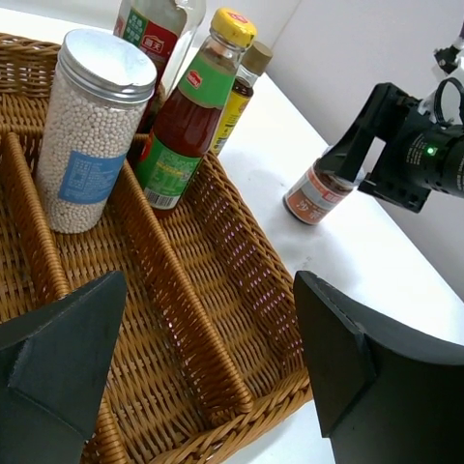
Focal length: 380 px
Operator: What is the length of the small jar located at column 105, row 77 at its widest or tallest, whichever is longer?
Robot: It's about 0.154 meters long.
Operator: how wide is the small jar located at column 105, row 77, more than 0.02 meters? Reply YES or NO.
Robot: YES
Operator: between the yellow cap located at column 237, row 29 and the yellow-capped sauce bottle located at column 258, row 55 which is further from camera
Robot: The yellow-capped sauce bottle, by depth.
